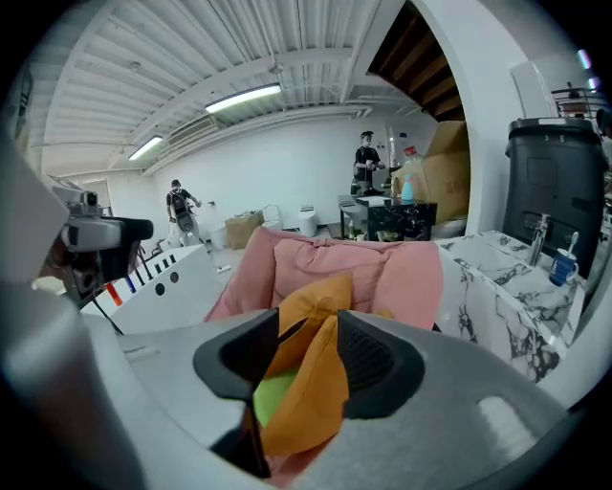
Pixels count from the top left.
(1) The spot at pixel (185,302) further away than the spot at pixel (325,176)? Reply YES or NO.
Solution: NO
(2) Between the spot at pixel (219,249) and the spot at pixel (245,329), which is at greater depth?
Solution: the spot at pixel (219,249)
(3) Tell me the distance between the spot at pixel (310,197) and the spot at pixel (271,206).
Solution: 3.0 ft
(4) What depth does the camera see the spot at pixel (310,197) at?
Solution: 10.5 ft
